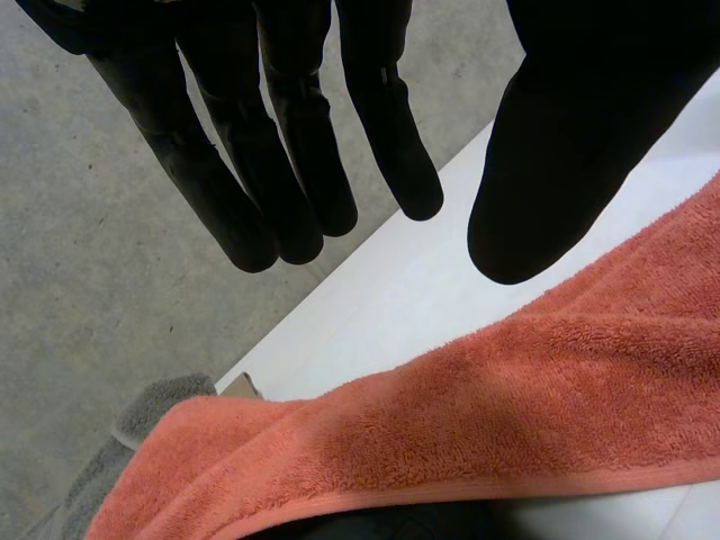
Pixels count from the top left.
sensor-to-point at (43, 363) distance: 0.54 m
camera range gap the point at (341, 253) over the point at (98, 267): 0.14 m
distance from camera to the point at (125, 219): 0.56 m
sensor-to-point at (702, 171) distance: 0.35 m
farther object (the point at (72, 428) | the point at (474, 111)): the point at (474, 111)
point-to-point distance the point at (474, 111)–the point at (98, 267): 0.64 m
